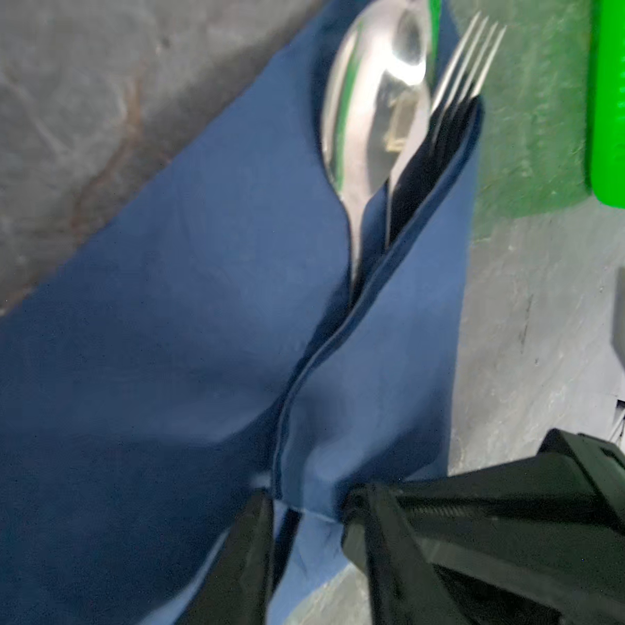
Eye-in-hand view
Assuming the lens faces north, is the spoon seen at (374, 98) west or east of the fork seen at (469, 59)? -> West
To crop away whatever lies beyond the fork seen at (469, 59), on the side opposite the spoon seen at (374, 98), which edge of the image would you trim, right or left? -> Right
